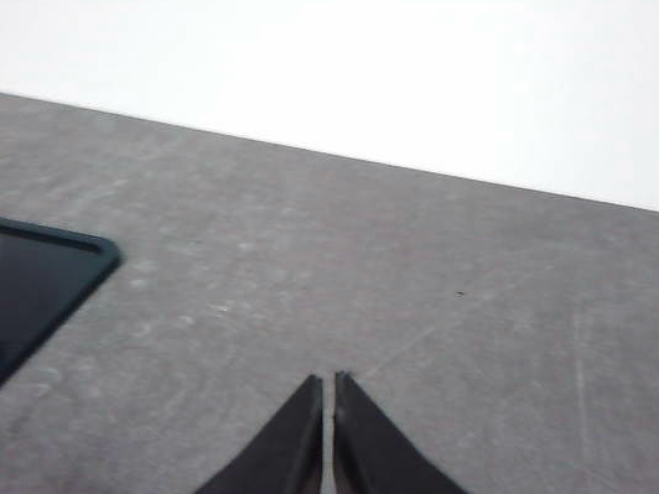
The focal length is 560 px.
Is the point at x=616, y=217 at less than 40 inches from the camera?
yes
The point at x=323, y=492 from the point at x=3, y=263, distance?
about 11 inches
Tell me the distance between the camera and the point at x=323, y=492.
about 11 inches
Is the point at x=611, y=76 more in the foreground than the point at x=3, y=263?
no
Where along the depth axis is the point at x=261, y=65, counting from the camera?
about 28 inches
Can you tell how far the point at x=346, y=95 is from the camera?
about 28 inches
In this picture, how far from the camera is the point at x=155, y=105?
about 29 inches
